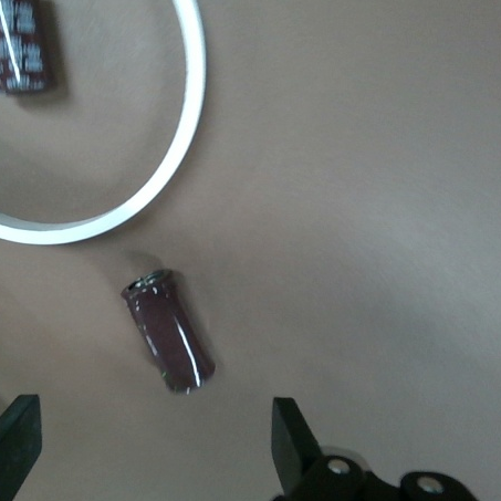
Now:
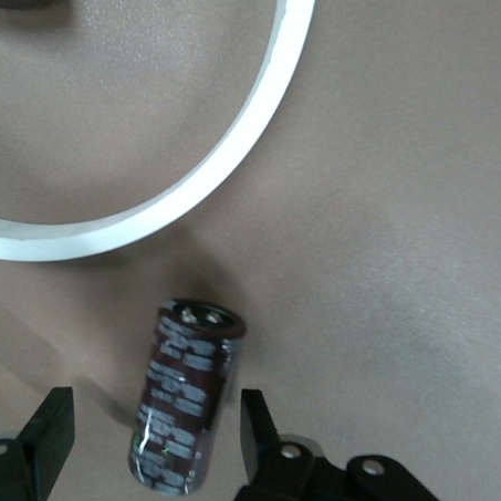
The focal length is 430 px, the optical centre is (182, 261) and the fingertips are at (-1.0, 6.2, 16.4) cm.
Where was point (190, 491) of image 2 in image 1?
[201, 382]
